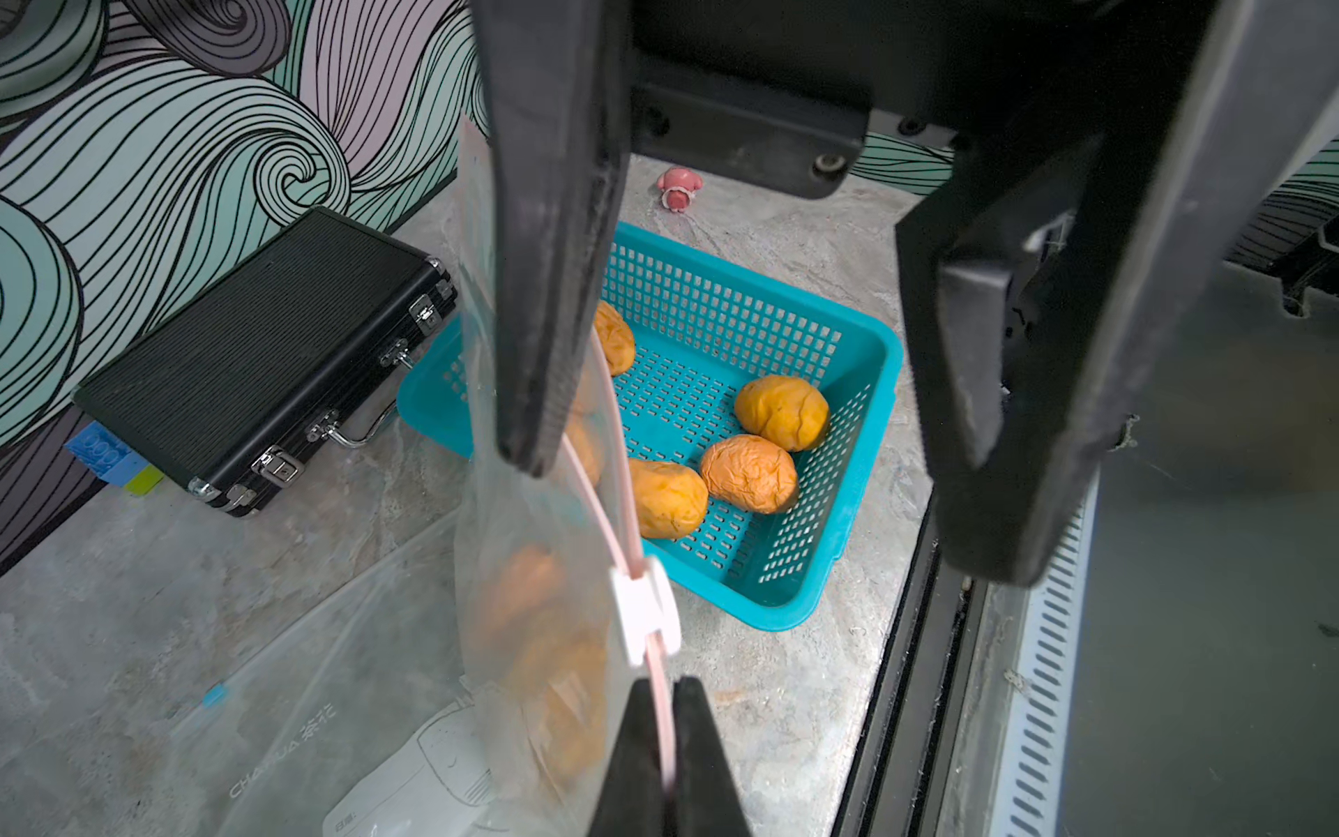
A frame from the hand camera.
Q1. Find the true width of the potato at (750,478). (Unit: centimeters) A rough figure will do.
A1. Just about 6 cm.

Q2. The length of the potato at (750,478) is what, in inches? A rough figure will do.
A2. I'd guess 3 in.

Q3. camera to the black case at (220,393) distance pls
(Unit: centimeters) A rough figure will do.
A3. The black case at (220,393) sits about 44 cm away.

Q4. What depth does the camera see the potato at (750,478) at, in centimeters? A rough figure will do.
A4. Somewhere near 39 cm.

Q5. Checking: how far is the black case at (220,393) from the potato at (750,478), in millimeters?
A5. Estimated: 495 mm.

